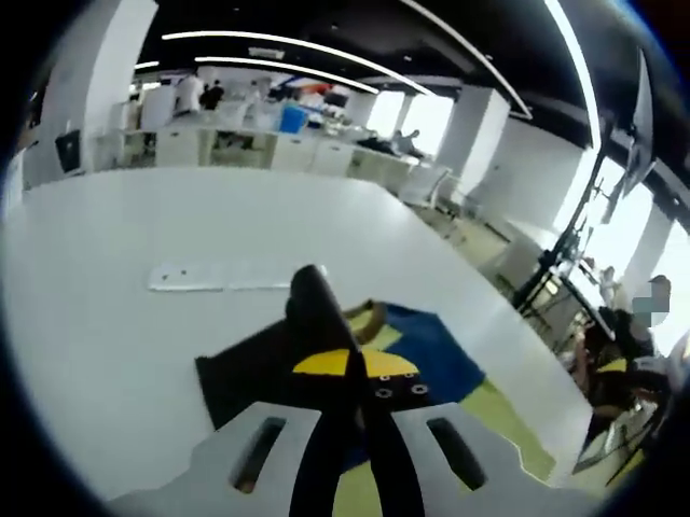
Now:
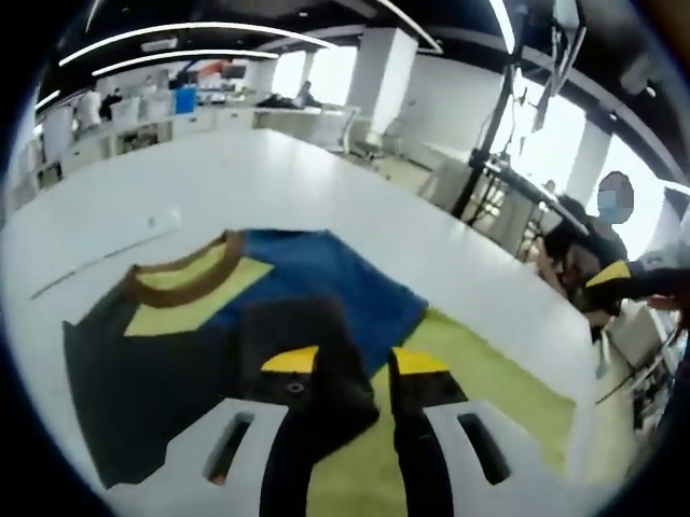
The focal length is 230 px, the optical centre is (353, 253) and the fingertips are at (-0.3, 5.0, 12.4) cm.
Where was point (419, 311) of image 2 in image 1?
[479, 380]
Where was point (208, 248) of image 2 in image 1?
[360, 310]
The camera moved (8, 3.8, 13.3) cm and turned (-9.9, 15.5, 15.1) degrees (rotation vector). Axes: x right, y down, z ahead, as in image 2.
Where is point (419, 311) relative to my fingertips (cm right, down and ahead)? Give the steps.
Same point in image 1: (479, 380)
Lens distortion: too large to triangulate
Depth ≈ 19.1 cm
Right of the camera ≈ 5.8 cm
Down from the camera ≈ 5.1 cm
Offset = (right, down, depth) − fingertips = (5.8, 5.1, 19.1) − (-0.3, 5.0, 12.4) = (6.1, 0.1, 6.7) cm
Is that point where the fingertips would close? no
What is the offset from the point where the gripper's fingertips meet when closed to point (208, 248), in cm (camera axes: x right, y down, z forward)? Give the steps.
Same point in image 1: (360, 310)
Lens distortion: too large to triangulate
Depth ≈ 20.0 cm
Right of the camera ≈ -14.8 cm
Down from the camera ≈ -0.5 cm
Offset = (right, down, depth) − fingertips = (-14.8, -0.5, 20.0) − (-0.3, 5.0, 12.4) = (-14.5, -5.5, 7.6) cm
Is that point where the fingertips would close? no
